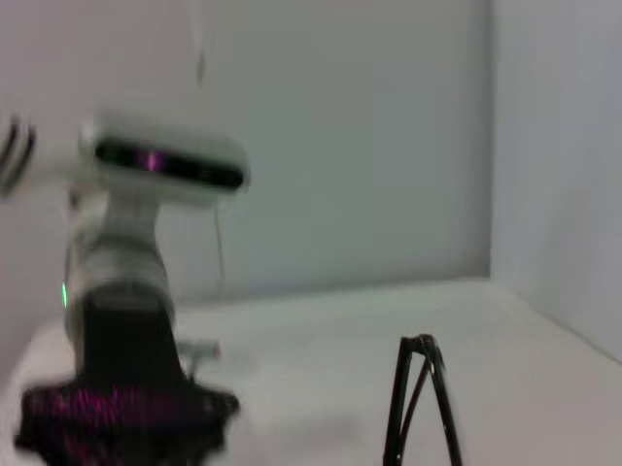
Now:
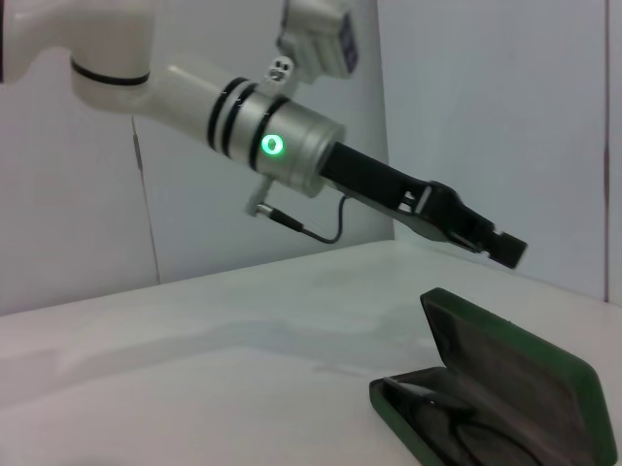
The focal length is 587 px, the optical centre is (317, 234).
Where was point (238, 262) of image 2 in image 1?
[308, 292]
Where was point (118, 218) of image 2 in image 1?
[184, 241]
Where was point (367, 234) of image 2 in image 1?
[458, 272]
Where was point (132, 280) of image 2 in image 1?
[194, 303]
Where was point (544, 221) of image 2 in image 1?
out of view
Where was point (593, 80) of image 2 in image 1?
out of view
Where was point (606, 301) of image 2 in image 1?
out of view
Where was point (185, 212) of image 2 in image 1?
[255, 237]
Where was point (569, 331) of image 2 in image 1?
out of view
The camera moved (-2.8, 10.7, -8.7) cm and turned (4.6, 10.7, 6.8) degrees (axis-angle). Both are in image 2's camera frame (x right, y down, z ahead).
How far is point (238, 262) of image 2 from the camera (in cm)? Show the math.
In image 1: (308, 292)
Lens distortion: small
Corrected for the turn = (308, 292) rotated by (-4.6, -10.7, -6.8) degrees = (206, 349)
Shift in y = 349 - 262 = 87 px
Pixels from centre = 349 - 234 = 115 px
Depth = (focal length × move down - pixels from centre × move ahead) / shift = (587 × 10.7 - 115 × (-8.7)) / 87 = (6280.9 - (-1000.5)) / 87 = 7281.4 / 87 = 83.7 cm
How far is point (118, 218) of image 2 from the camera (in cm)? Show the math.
In image 1: (184, 241)
Lens distortion: small
Corrected for the turn = (184, 241) rotated by (-4.6, -10.7, -6.8) degrees = (66, 314)
Shift in y = 314 - 218 = 96 px
Pixels from centre = 314 - 234 = 80 px
Depth = (focal length × move down - pixels from centre × move ahead) / shift = (587 × 10.7 - 80 × (-8.7)) / 96 = (6280.9 - (-696)) / 96 = 6976.9 / 96 = 72.7 cm
